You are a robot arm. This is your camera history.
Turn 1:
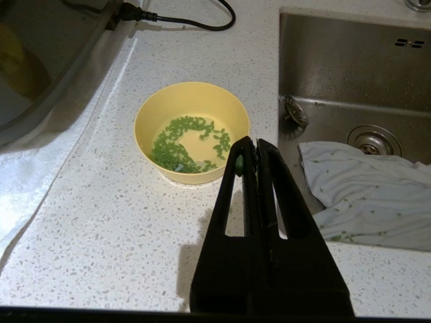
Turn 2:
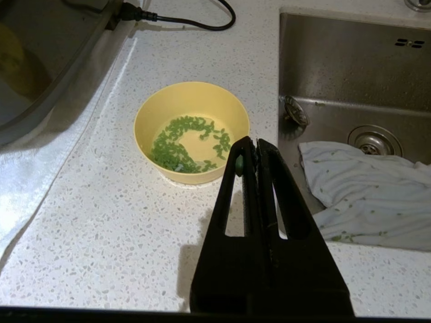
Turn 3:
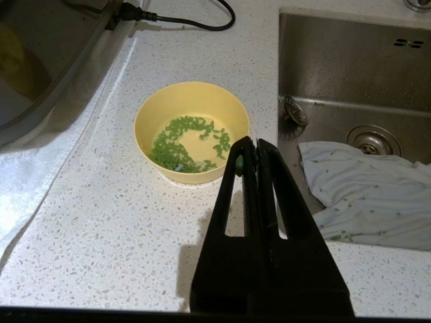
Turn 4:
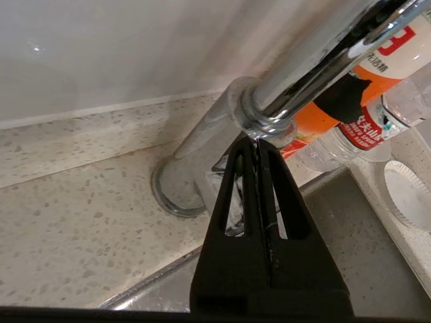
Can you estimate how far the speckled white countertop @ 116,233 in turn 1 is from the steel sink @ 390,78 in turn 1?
540 millimetres
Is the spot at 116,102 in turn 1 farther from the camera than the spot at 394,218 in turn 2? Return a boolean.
false
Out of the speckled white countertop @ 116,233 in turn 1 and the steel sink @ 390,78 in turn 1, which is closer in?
the speckled white countertop
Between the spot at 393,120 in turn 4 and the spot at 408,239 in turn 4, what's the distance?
200 millimetres
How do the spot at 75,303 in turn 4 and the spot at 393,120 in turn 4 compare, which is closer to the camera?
the spot at 75,303 in turn 4
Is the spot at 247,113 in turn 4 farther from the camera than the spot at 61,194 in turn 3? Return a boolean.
false
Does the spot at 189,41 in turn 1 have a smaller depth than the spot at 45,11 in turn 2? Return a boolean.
false
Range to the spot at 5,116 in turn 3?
233 millimetres
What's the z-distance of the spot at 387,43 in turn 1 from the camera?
481 millimetres
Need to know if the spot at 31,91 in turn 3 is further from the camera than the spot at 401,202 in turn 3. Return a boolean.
false
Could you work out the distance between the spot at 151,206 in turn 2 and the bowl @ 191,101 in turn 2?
119 millimetres
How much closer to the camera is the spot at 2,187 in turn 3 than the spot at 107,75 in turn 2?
77 millimetres
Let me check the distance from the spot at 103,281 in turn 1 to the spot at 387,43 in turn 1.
541 millimetres
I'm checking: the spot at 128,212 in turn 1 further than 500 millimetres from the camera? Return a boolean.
false
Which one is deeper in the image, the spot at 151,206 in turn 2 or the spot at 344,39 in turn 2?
the spot at 344,39 in turn 2
